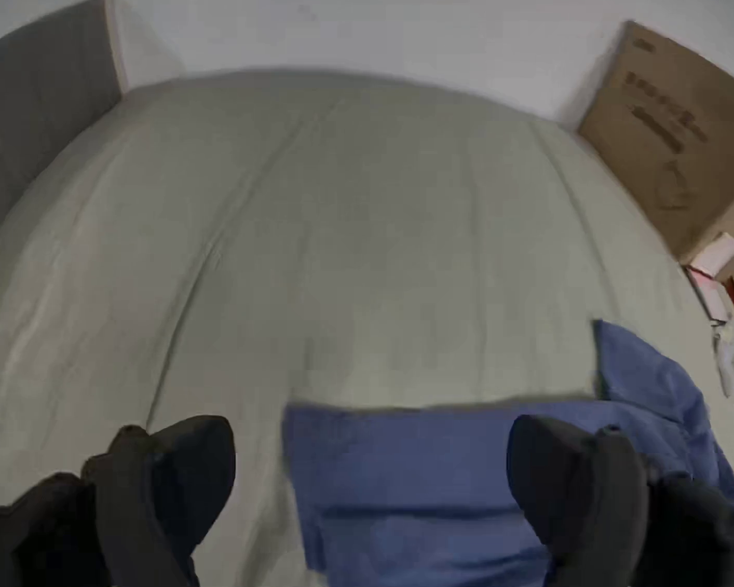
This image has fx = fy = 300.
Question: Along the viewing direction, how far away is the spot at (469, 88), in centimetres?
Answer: 68.5 cm

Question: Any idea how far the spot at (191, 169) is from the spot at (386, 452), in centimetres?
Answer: 39.8 cm

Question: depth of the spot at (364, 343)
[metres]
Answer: 0.234 m

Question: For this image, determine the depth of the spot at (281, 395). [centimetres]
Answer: 20.2 cm

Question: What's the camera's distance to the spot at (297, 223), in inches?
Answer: 11.6 in

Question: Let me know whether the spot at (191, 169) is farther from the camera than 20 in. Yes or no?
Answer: No

